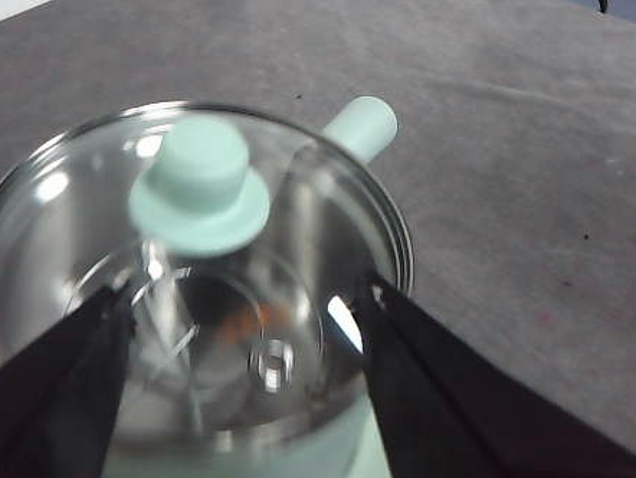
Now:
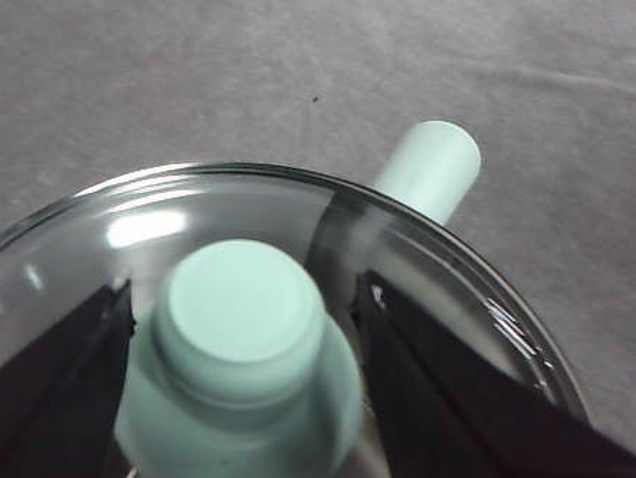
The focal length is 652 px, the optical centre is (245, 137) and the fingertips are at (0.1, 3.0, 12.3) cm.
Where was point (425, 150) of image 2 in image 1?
[355, 114]
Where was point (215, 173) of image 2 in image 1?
[204, 109]
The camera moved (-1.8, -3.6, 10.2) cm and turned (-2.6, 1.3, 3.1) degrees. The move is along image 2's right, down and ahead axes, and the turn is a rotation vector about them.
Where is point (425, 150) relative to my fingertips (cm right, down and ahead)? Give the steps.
Match in image 1: (355, 114)
Lens distortion: small
With the camera's turn undone = (355, 114) rotated by (2.6, -1.3, -3.1) degrees = (338, 79)
Disparity in x = 338 - 425 = -87 px
Pixels from centre = 338 - 245 = 93 px
Depth = (focal length · move right - pixels from centre · move ahead) / disparity = (652 · (-1.8) - 93 · 10.2) / (-87) = (-1173.6 - 948.6) / (-87) = -2122.2 / (-87) = 24.4 cm
Right of the camera = (x - centre x) · depth / focal length = (425 - 245) · 24.4 / 652 = 6.7 cm
Down from the camera = (y - centre y) · depth / focal length = (150 - 137) · 24.4 / 652 = 0.5 cm
Offset = (right, down, depth) - fingertips = (6.7, 0.5, 24.4) - (0.1, 3.0, 12.3) = (6.6, -2.5, 12.1) cm
Is that point where the fingertips would close? no
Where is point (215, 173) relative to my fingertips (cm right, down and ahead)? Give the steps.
Match in image 1: (204, 109)
Lens distortion: small
With the camera's turn undone = (204, 109) rotated by (2.6, -1.3, -3.1) degrees = (187, 82)
Disparity in y = 82 - 173 = -91 px
Pixels from centre = 82 - 137 = -55 px
Depth = (focal length · move down - pixels from centre · move ahead) / disparity = (652 · (-3.6) - (-55) · 10.2) / (-91) = (-2347.2 - (-561)) / (-91) = -1786.2 / (-91) = 19.6 cm
Right of the camera = (x - centre x) · depth / focal length = (215 - 245) · 19.6 / 652 = -0.9 cm
Down from the camera = (y - centre y) · depth / focal length = (173 - 137) · 19.6 / 652 = 1.1 cm
Offset = (right, down, depth) - fingertips = (-0.9, 1.1, 19.6) - (0.1, 3.0, 12.3) = (-1.0, -1.9, 7.3) cm
Is that point where the fingertips would close? no
